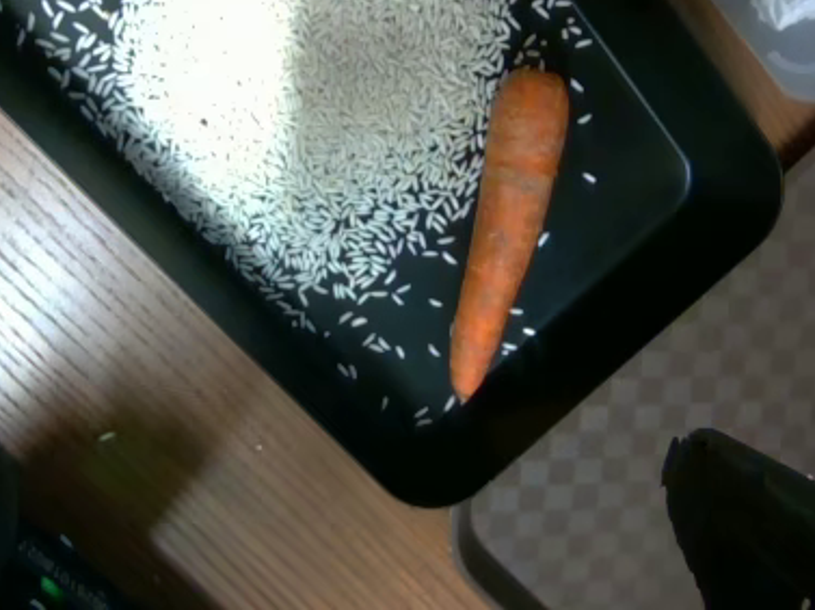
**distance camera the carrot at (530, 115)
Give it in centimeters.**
24.9 cm

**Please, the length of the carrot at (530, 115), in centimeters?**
12.8 cm

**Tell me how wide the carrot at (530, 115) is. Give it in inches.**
0.9 in

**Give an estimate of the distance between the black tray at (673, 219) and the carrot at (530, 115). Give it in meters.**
0.091 m

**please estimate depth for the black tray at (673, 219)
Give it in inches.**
11.5 in

